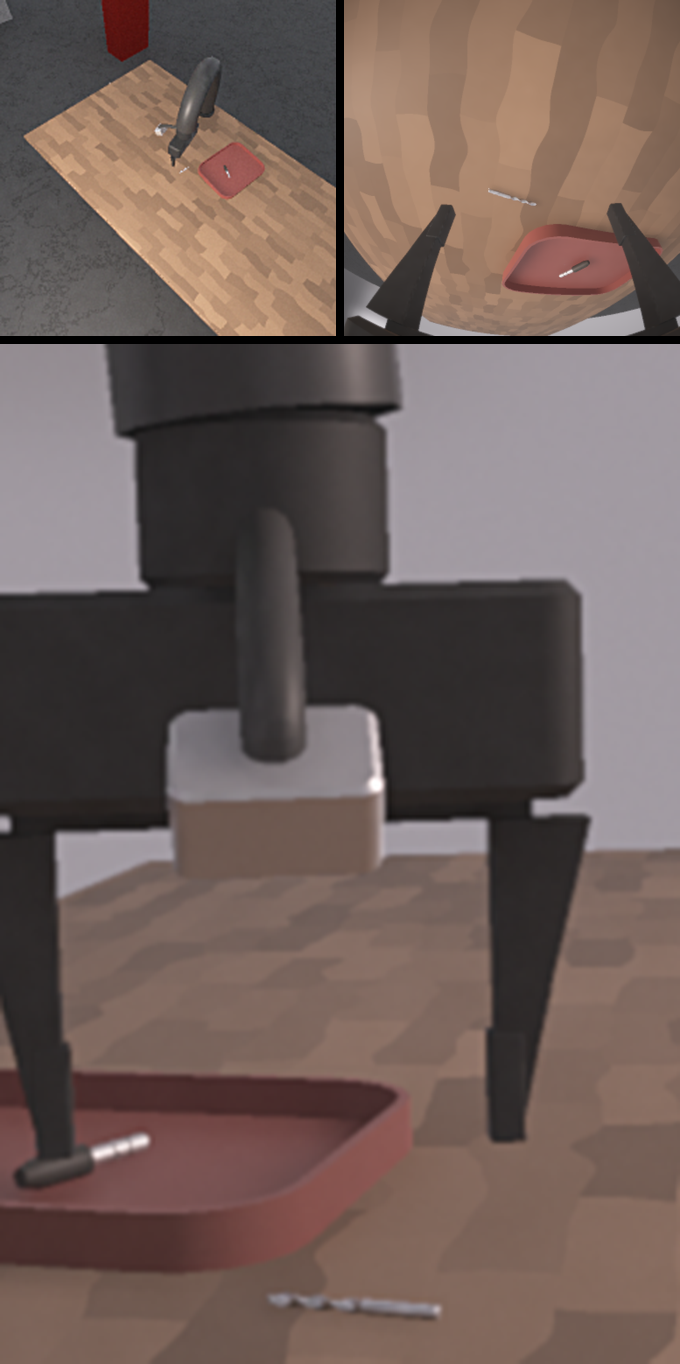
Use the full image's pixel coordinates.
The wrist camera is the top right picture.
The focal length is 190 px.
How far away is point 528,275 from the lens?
287 mm

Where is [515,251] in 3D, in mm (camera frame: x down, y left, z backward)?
(119, -4, -249)

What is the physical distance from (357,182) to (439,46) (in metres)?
0.216

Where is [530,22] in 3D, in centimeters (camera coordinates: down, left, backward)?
(-10.5, -1.1, -10.6)

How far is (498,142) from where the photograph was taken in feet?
0.525

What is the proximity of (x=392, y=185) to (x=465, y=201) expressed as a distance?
9.7cm

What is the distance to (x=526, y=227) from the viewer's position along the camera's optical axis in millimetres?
218

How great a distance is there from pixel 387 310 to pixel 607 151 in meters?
0.197

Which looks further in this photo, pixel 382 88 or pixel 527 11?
pixel 382 88

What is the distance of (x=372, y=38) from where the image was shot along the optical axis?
109 mm

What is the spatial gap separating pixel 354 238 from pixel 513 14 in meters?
0.494

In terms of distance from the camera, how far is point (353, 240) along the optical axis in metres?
0.314

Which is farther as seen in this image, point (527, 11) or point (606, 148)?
point (606, 148)

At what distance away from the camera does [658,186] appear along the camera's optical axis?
17.4 centimetres

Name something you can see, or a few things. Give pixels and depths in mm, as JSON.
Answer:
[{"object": "plug", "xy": [576, 268], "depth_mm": 253}, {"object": "tray", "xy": [566, 255], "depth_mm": 246}]

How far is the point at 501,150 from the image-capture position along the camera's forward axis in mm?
164

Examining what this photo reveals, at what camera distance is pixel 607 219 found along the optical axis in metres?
0.206

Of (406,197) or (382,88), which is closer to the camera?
(382,88)
